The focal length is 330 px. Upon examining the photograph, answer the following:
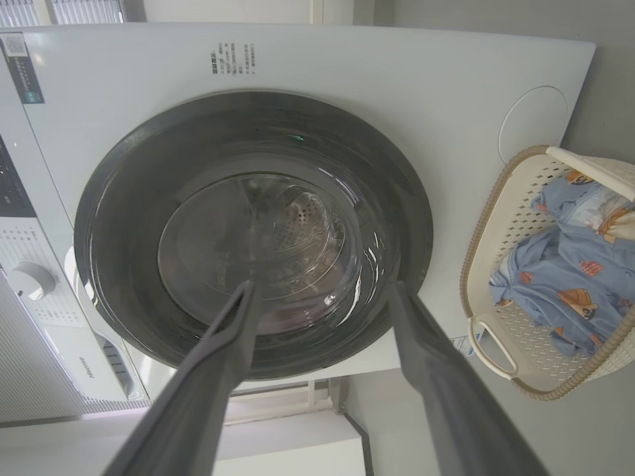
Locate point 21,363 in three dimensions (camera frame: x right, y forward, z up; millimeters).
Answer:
(-1242, 1307, -530)

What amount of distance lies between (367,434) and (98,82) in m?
1.662

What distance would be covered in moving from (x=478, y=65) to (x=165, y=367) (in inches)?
25.08

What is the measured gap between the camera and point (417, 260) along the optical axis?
18.49 inches

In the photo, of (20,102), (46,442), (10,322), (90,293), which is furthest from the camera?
(46,442)

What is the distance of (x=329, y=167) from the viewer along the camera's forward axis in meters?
0.387

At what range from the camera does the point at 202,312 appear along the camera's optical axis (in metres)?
0.516

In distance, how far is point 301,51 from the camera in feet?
1.134

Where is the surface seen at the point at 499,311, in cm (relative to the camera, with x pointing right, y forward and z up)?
(28.1, 50.3, -11.4)

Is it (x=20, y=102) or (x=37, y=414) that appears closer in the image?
(x=20, y=102)

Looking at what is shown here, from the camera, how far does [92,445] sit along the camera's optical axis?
1.417m

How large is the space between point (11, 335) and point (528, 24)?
1877 millimetres

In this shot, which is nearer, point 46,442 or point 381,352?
point 381,352

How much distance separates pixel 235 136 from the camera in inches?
13.36

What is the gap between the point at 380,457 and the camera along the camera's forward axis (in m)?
1.364

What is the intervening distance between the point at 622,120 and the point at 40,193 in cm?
71.5

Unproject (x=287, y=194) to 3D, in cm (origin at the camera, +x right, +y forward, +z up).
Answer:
(-4.4, 46.5, 6.1)

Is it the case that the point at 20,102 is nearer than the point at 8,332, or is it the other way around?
the point at 20,102

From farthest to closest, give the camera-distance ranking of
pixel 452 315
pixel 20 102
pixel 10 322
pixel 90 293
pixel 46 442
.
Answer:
pixel 46 442 > pixel 10 322 > pixel 452 315 > pixel 90 293 > pixel 20 102

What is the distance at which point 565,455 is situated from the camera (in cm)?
49.2

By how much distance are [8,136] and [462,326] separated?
730 mm

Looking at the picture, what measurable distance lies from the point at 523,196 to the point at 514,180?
31 millimetres

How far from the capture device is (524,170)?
41.5cm
